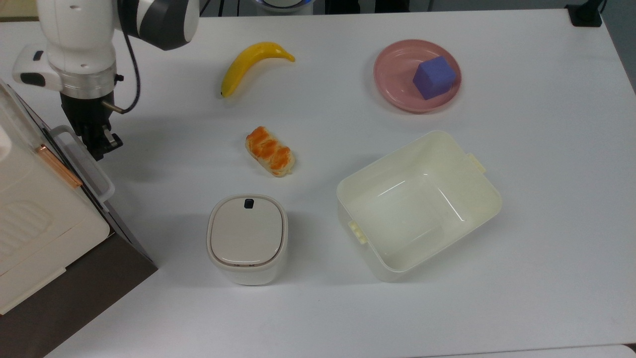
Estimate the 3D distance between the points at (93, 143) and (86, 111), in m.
0.099
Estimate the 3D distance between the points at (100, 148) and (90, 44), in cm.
21.2
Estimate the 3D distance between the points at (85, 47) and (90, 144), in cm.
22.8
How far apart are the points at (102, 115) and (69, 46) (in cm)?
14.0
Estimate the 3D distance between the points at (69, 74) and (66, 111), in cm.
9.4
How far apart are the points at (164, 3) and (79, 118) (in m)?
0.222
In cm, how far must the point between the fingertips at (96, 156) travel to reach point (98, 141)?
5.1
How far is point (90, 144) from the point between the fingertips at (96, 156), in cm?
5.4
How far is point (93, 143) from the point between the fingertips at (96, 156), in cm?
6.1
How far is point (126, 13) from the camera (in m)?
0.604
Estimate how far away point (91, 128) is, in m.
0.707
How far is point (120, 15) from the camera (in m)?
0.608
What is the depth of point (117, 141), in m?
0.717
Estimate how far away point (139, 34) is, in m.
0.630
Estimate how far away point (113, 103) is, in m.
0.694
